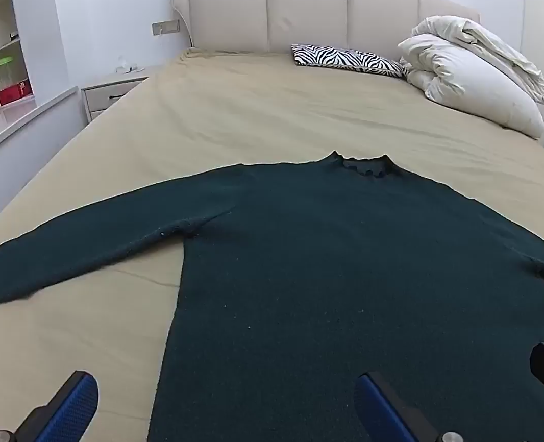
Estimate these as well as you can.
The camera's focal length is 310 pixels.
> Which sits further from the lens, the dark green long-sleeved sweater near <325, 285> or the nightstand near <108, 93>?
the nightstand
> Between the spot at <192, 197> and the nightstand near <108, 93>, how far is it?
~159.6 cm
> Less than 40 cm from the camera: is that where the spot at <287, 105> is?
no
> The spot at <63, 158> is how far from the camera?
~49.8 cm
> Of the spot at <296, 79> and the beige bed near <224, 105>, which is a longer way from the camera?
the spot at <296, 79>
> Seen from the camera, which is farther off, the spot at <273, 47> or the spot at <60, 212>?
the spot at <273, 47>
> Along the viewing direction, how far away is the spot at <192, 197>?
~36.9 cm
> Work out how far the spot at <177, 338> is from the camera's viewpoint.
~22.1 cm
